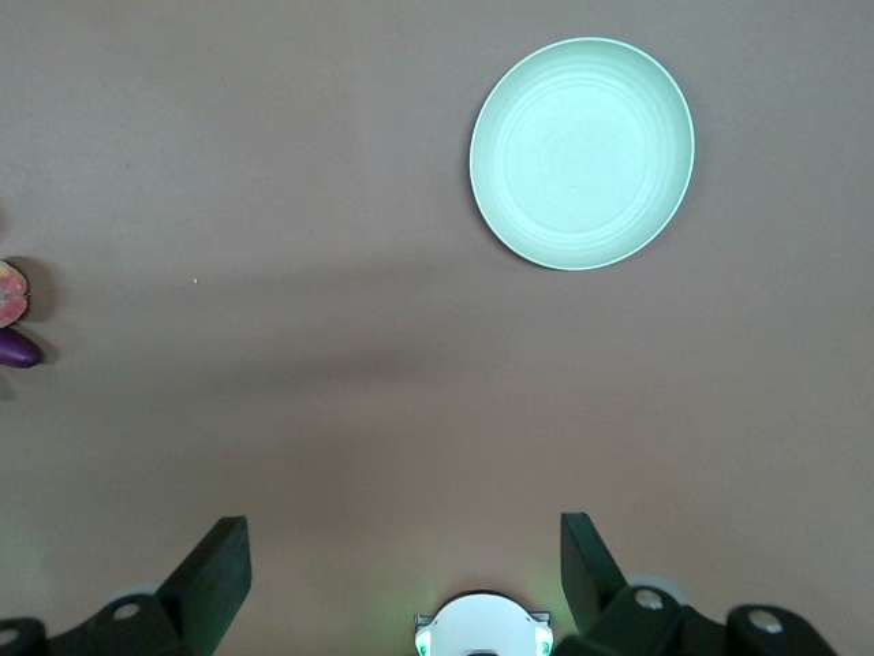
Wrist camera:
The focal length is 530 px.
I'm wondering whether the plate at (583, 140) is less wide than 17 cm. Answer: Nope
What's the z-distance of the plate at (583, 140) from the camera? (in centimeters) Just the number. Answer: 54.4
